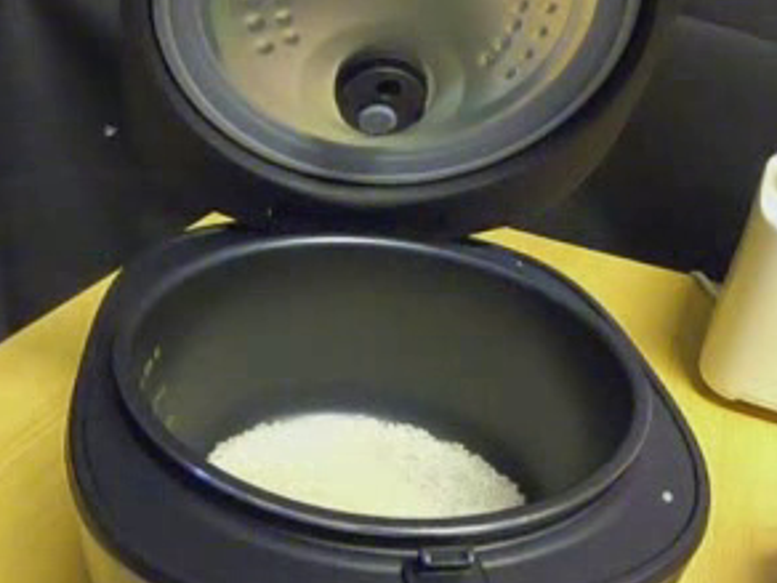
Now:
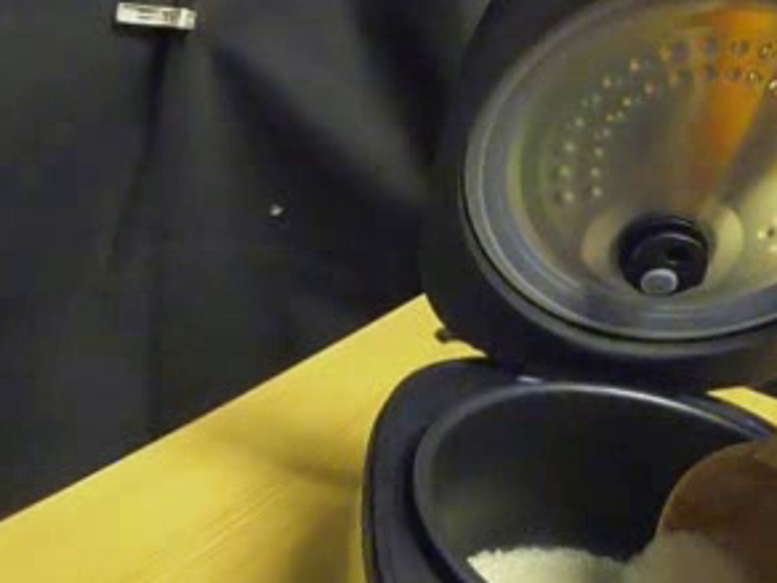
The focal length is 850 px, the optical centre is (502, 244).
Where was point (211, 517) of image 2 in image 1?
[20, 427]
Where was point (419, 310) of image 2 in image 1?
hidden
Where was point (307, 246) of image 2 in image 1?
[143, 162]
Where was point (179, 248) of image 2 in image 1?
[18, 187]
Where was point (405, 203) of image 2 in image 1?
hidden
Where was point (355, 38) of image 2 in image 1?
out of view
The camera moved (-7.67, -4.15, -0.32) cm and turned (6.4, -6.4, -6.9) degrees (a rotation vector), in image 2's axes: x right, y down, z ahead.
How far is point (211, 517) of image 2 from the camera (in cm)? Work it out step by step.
Match in image 1: (20, 427)
Lens distortion: too large to triangulate
Estimated depth: about 44.0 cm
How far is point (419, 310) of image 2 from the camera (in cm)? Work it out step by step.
Match in image 1: hidden, so can't triangulate
Estimated depth: about 79.1 cm
